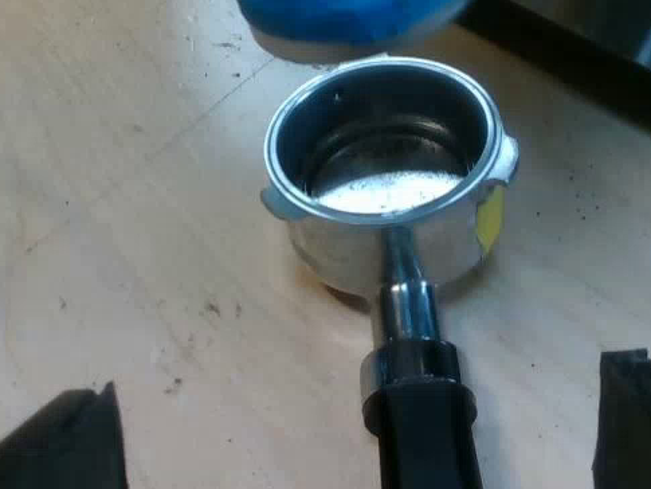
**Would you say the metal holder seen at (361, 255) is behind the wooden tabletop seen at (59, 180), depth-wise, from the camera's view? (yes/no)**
no

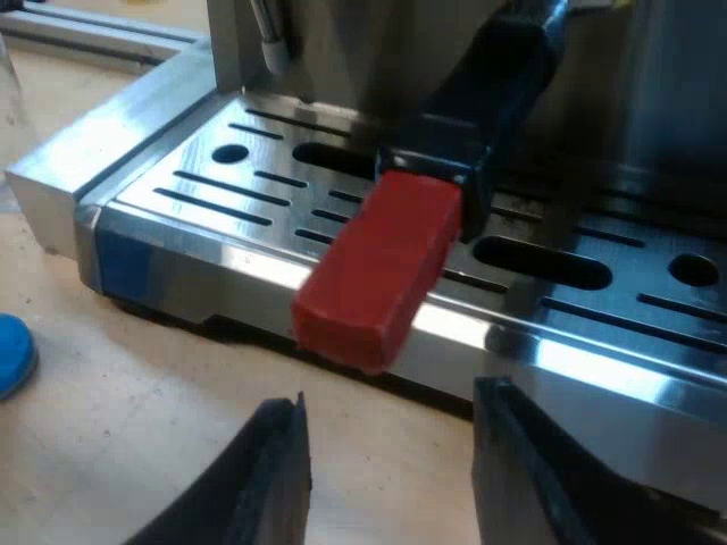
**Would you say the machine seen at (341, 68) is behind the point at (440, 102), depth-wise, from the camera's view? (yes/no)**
yes

